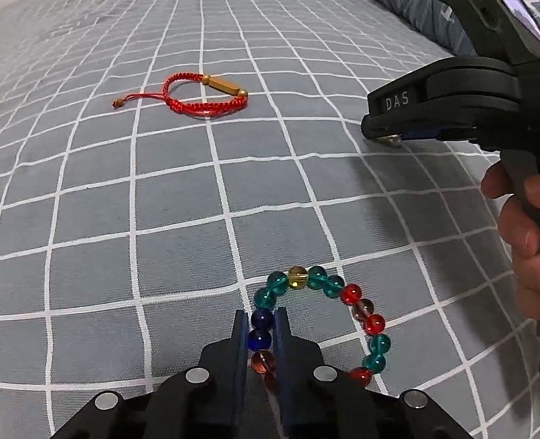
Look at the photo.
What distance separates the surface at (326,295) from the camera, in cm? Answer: 13.2 cm, roughly.
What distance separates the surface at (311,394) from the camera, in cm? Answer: 6.9 cm, roughly.
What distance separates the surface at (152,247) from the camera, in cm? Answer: 13.4 cm, roughly.
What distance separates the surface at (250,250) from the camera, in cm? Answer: 13.9 cm, roughly.
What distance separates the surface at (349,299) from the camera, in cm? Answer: 13.0 cm, roughly.
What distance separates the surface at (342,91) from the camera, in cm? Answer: 24.0 cm, roughly.
